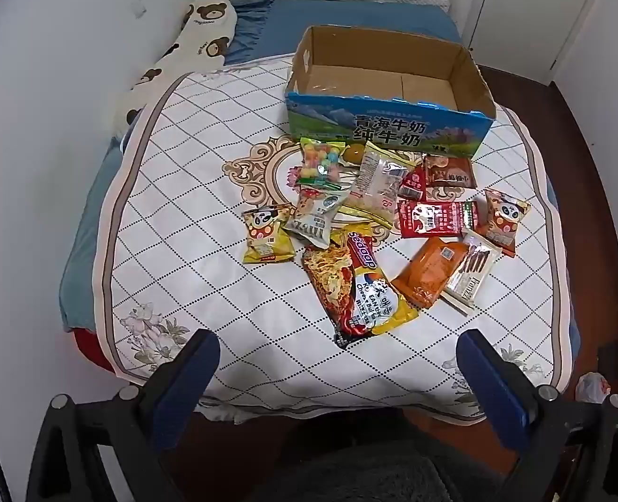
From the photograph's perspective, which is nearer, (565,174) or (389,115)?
(389,115)

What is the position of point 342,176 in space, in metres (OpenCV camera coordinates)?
(0.051, -0.115, 0.434)

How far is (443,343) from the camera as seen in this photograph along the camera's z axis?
34.1 cm

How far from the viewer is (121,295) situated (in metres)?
0.40

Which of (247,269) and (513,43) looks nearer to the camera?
(247,269)

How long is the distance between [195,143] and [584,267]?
1.78 metres

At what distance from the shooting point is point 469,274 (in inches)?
13.55

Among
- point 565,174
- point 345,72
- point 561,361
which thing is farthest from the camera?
point 565,174

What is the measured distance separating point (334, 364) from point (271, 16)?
1.81 m

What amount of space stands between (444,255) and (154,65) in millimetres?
1572

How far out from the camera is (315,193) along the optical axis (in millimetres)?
417

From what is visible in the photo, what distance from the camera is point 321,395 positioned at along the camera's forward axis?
37.1 cm

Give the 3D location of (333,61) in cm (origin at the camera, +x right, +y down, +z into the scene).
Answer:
(4.2, -39.3, 50.7)

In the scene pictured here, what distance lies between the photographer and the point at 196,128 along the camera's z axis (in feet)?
1.63

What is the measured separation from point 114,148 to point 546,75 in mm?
2951

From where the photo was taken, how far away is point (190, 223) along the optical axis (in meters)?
0.43

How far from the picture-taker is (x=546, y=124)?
1336mm

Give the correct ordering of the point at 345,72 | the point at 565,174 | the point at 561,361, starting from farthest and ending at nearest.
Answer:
the point at 565,174 > the point at 345,72 > the point at 561,361

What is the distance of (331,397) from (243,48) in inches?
60.79

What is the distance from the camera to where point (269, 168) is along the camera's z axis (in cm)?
45.4

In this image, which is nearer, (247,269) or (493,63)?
(247,269)

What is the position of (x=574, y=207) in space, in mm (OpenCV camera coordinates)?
(1526, -251, 1135)

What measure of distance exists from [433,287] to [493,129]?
1.162 ft
